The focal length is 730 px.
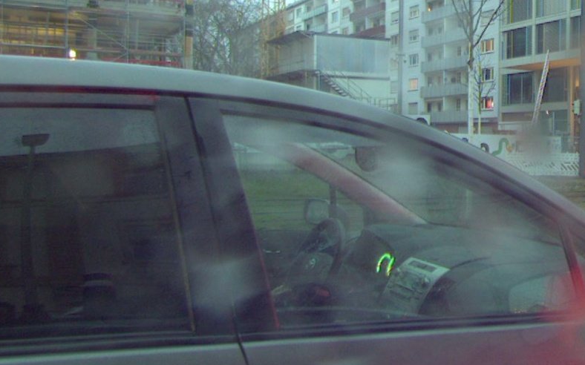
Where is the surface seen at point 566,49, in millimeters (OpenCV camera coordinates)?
(22065, -10257, 55735)

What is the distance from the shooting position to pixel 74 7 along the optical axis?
140ft

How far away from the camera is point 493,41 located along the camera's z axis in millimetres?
72560

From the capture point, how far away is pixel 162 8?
44935 millimetres

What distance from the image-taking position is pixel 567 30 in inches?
2191

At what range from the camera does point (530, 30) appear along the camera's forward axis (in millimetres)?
59826

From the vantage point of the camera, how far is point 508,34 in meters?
63.0

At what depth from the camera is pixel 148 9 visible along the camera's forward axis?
42.9m

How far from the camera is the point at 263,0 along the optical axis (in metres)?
66.7

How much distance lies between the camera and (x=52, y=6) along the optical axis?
42.1 metres
